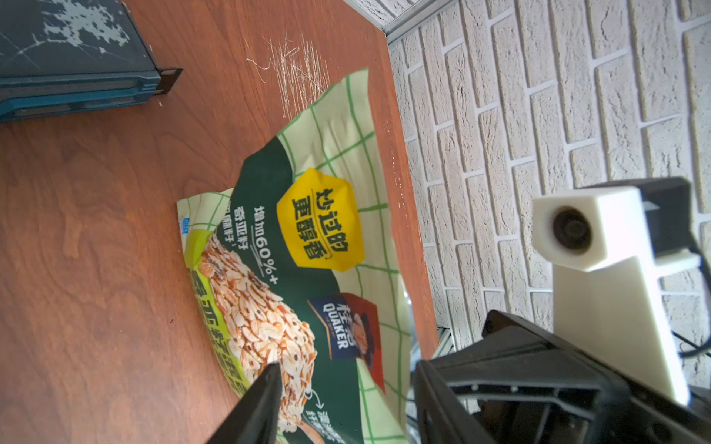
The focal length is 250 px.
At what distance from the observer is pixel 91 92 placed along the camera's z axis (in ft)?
0.544

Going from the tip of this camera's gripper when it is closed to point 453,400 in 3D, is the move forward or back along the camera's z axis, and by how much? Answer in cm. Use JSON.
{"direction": "back", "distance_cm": 2.3}

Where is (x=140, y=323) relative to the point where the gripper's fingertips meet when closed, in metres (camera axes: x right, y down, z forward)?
(-0.165, 0.019, 0.101)

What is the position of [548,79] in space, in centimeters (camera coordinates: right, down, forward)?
(37.1, -26.2, 46.5)

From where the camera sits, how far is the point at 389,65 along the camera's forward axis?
62.3cm

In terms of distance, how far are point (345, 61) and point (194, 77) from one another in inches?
12.18

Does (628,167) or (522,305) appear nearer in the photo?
(628,167)

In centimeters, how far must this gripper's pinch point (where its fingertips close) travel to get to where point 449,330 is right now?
68.6

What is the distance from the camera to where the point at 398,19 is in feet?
1.990

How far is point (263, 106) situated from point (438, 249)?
529 mm

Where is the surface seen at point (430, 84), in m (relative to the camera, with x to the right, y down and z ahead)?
(0.192, -0.325, 0.598)

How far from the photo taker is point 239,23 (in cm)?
29.6

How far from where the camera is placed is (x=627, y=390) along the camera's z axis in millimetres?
107

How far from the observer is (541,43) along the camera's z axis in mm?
464

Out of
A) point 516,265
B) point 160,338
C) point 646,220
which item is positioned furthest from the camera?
point 516,265

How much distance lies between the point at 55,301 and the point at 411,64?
2.332ft

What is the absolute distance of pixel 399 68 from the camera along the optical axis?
2.090 ft

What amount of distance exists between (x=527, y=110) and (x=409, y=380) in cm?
58.6

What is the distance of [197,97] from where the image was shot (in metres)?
0.248

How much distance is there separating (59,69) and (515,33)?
2.140 ft

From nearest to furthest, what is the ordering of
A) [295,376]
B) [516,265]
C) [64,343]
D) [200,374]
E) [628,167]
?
1. [295,376]
2. [64,343]
3. [200,374]
4. [628,167]
5. [516,265]

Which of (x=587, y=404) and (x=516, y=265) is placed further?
(x=516, y=265)

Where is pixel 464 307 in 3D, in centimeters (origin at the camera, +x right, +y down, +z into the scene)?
(29.8, 19.1, 64.8)

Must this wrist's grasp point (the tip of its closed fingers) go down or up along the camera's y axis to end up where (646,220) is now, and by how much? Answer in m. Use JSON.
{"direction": "up", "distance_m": 0.054}

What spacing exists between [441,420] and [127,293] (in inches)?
9.11

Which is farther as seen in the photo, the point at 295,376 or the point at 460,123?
the point at 460,123

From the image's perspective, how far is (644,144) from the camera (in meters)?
0.409
